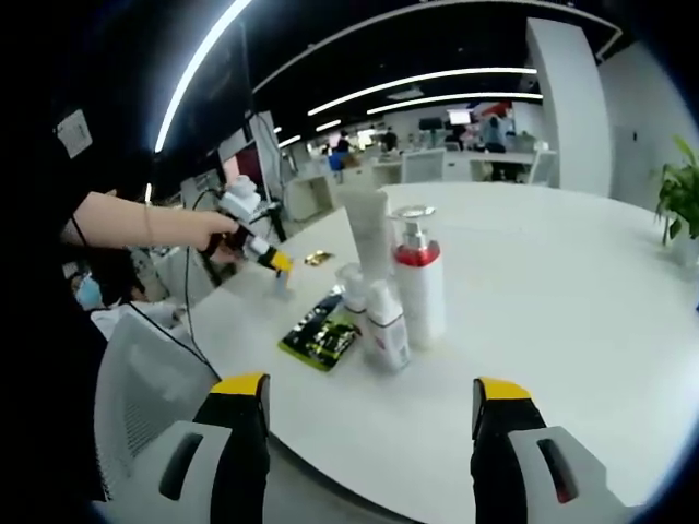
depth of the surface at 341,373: 25.9 centimeters
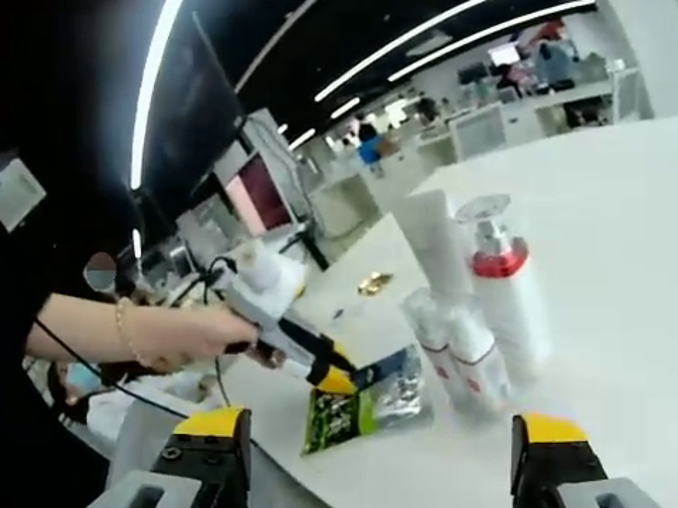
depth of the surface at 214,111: 63.1 centimeters
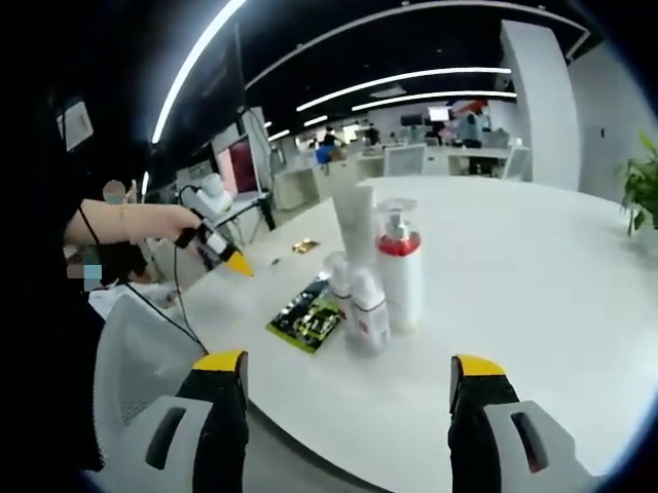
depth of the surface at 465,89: 327.9 centimeters
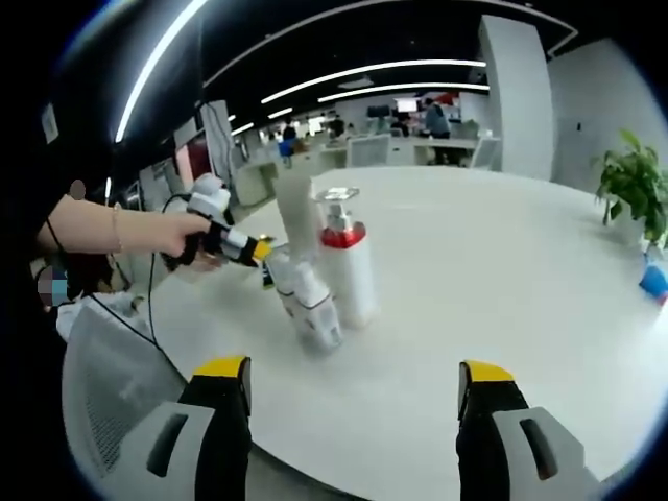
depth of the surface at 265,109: 406.2 centimeters
